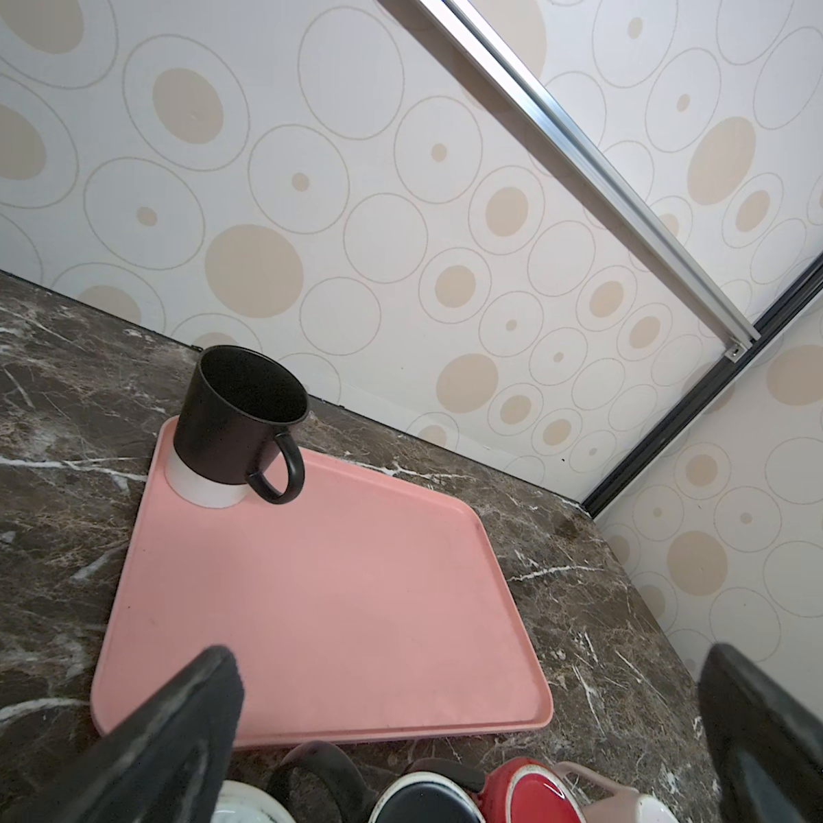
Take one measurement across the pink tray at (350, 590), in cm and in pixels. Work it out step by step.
Actual span ≈ 38.2 cm
Edge pixels: (123, 571), (540, 669)
Span in the image = sqrt((540 - 123)^2 + (669 - 571)^2) = 428 px
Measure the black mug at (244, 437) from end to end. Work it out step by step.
Actual span ≈ 10.4 cm
Edge pixels: (229, 484), (271, 360)
Span in the image = sqrt((271 - 229)^2 + (484 - 360)^2) = 131 px
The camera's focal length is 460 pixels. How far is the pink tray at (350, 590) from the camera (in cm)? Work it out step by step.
Distance from the camera = focal length * actual span / span in the image = 460 * 38.2 / 428 = 41.1 cm
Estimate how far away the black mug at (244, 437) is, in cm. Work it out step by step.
Distance from the camera = focal length * actual span / span in the image = 460 * 10.4 / 131 = 36.5 cm
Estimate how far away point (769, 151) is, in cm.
64.6
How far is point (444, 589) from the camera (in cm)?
48.7
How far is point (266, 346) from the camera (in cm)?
59.2
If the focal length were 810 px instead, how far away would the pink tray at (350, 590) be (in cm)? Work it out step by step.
Distance from the camera = focal length * actual span / span in the image = 810 * 38.2 / 428 = 72.3 cm
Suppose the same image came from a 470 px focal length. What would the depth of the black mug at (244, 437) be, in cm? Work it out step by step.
Distance from the camera = focal length * actual span / span in the image = 470 * 10.4 / 131 = 37.3 cm
